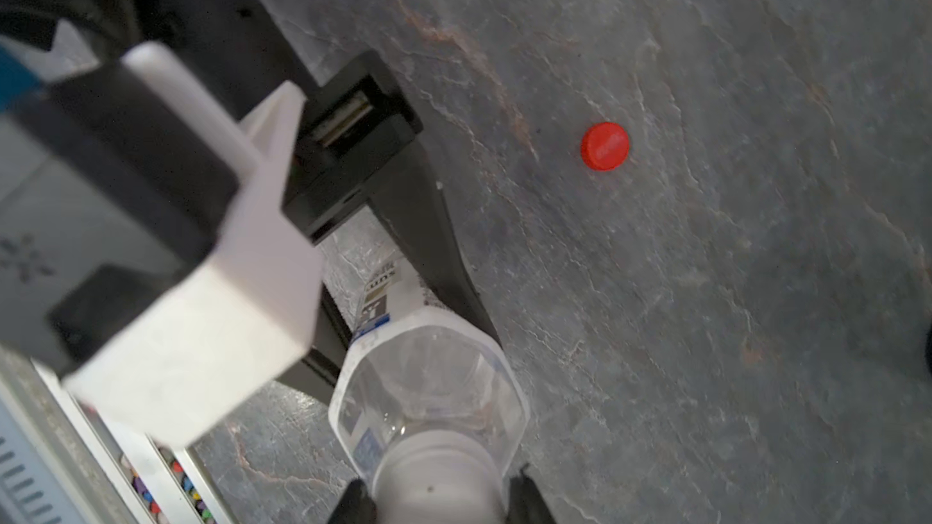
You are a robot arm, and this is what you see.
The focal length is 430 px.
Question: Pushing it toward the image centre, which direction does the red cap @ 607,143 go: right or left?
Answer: Left

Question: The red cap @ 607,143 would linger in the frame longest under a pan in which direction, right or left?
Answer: Right

